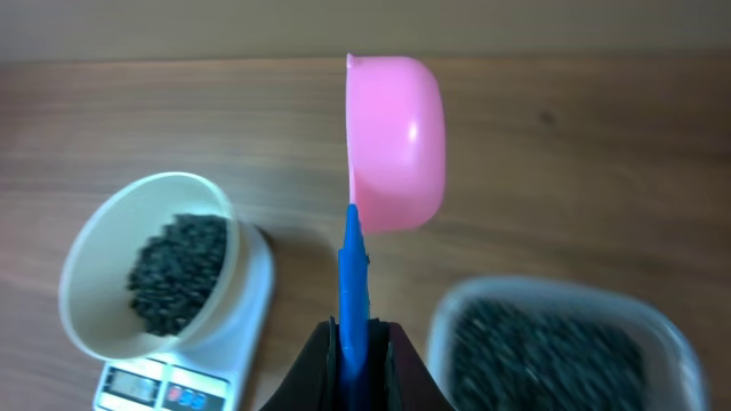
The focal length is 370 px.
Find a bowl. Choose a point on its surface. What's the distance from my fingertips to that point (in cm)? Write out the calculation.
Where the fingertips would meet: at (360, 340), depth ≈ 9.5 cm
Bowl: at (103, 324), depth ≈ 32.7 cm
Forward = object depth - fingertip depth = 32.7 - 9.5 = 23.2 cm
Right of the fingertips ≈ -23.1 cm
Down from the fingertips ≈ 7.2 cm
Distance = √(forward² + right² + down²) = √(23.2² + (-23.1)² + 7.2²) = 33.5 cm
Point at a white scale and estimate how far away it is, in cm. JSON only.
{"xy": [186, 380], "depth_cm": 34.7}
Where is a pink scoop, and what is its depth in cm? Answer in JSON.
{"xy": [396, 146], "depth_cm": 12.3}
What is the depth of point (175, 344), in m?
0.278
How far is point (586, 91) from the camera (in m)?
0.397
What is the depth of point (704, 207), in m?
0.326
